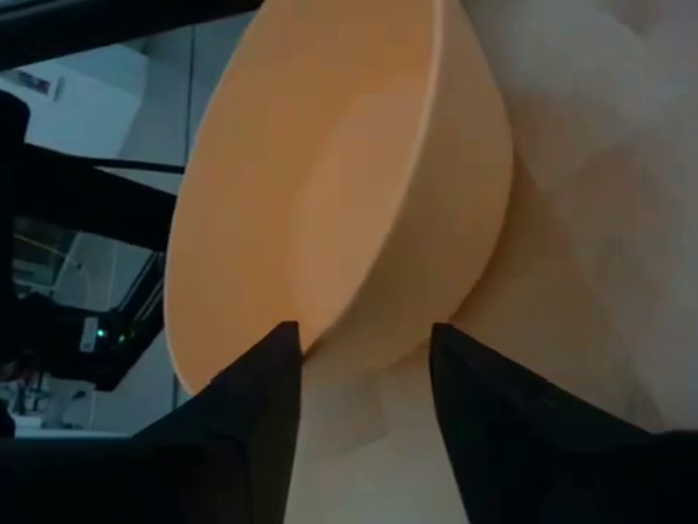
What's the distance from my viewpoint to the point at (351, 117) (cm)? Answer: Around 22.4 cm
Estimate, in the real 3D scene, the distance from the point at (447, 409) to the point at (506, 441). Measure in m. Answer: Around 0.025 m
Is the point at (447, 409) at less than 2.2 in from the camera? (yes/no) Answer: No
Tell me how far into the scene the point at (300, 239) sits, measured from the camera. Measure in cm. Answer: Around 23.5 cm
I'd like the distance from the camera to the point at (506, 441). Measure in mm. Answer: Around 72 mm
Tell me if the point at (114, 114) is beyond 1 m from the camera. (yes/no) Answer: Yes
